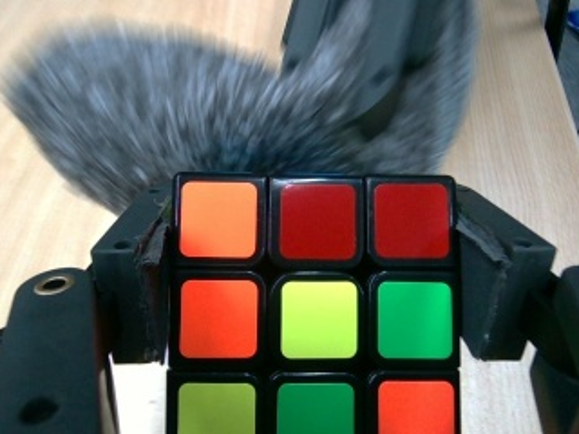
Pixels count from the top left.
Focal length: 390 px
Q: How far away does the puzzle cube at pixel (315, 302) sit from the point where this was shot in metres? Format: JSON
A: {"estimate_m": 0.068}
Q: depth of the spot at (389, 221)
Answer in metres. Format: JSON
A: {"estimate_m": 0.076}
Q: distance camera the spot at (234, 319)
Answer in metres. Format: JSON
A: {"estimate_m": 0.069}
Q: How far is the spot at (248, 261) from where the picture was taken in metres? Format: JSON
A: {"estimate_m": 0.072}
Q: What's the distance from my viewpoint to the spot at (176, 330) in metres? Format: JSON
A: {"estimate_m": 0.069}
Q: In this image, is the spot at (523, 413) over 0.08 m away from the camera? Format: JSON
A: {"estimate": true}
